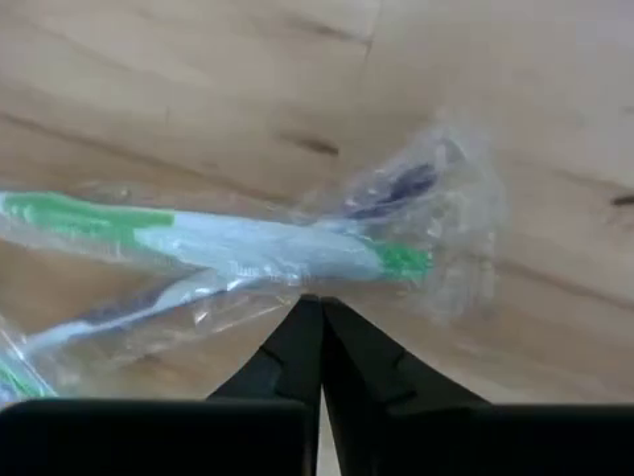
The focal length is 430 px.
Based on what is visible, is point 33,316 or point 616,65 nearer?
point 616,65

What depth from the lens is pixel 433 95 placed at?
0.102m

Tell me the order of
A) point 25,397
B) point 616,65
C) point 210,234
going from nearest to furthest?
point 616,65
point 210,234
point 25,397

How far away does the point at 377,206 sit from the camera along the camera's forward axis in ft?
0.368

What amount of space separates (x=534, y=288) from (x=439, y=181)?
0.038 meters

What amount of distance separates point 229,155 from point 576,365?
0.109 metres

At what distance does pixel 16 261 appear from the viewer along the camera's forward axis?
134 mm

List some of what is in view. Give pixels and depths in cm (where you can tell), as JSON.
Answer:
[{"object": "clear wrapper", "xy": [293, 286]}, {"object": "green-and-white toothbrush", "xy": [227, 245], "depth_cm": 12.0}]

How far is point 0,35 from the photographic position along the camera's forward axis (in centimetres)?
11.1

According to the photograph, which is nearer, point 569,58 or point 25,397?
point 569,58

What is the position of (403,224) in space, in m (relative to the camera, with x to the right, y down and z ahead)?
(0.022, -0.004, 0.113)

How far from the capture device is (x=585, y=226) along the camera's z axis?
0.108 metres

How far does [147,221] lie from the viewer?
121 millimetres

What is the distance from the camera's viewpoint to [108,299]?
132 mm

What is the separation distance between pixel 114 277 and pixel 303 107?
0.257 feet

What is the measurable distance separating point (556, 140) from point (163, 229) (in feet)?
0.337

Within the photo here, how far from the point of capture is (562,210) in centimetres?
10.7

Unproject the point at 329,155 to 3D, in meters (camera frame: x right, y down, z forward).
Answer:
(0.003, -0.021, 0.110)
